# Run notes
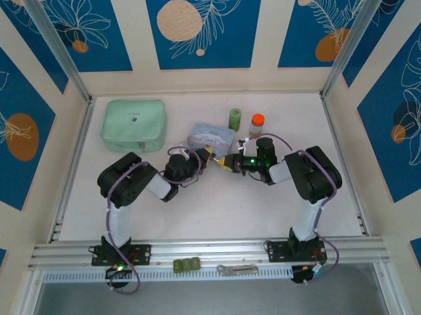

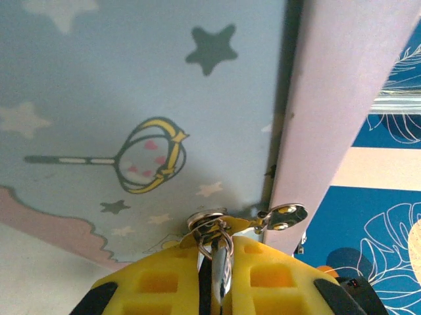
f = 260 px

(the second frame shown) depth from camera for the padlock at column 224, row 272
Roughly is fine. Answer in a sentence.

The padlock at column 224, row 272 lies at roughly 66 millimetres from the camera.

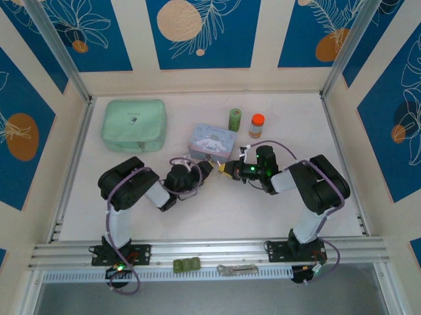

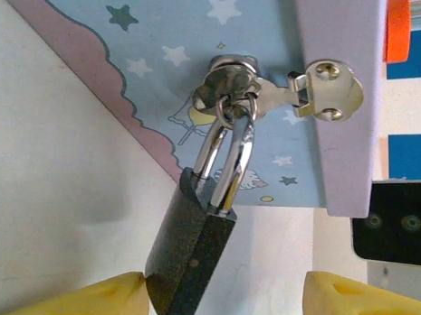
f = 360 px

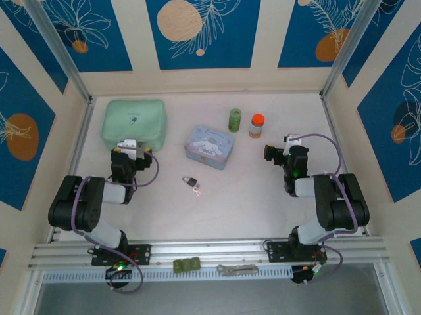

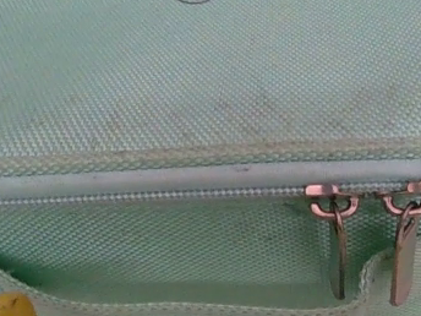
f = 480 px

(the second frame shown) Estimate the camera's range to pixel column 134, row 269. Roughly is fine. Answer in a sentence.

The camera sees pixel column 134, row 269 at a depth of 70 millimetres.

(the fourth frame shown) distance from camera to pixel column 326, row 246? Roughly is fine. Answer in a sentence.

Pixel column 326, row 246 appears at a camera distance of 631 millimetres.

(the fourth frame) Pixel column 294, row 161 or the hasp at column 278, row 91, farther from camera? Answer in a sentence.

Of pixel column 294, row 161 and the hasp at column 278, row 91, the more distant from the viewpoint is pixel column 294, row 161.

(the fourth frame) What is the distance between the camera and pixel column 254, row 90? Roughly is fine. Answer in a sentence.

In camera coordinates, pixel column 254, row 90 has a depth of 81 millimetres.

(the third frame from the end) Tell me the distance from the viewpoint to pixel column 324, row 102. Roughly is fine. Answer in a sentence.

Measured from the camera, pixel column 324, row 102 is 83 millimetres away.

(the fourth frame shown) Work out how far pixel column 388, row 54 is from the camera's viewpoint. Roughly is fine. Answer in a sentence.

Pixel column 388, row 54 is at a depth of 284 millimetres.

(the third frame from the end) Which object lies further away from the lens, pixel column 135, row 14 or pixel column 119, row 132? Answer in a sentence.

Between pixel column 119, row 132 and pixel column 135, row 14, the one that lies farther from the camera is pixel column 119, row 132.

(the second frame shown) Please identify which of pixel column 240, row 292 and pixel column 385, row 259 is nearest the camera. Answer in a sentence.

Comparing pixel column 240, row 292 with pixel column 385, row 259, the nearer to the camera is pixel column 240, row 292.

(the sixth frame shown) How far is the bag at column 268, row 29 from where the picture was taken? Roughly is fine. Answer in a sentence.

The bag at column 268, row 29 lies at roughly 146 millimetres from the camera.

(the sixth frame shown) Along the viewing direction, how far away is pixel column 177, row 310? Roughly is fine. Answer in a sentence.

From the lens, pixel column 177, row 310 is about 135 millimetres away.

